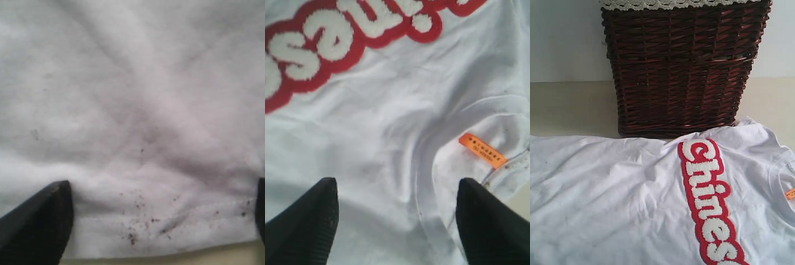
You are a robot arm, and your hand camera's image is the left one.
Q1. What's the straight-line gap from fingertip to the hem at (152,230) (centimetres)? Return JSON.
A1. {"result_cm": 1.4}

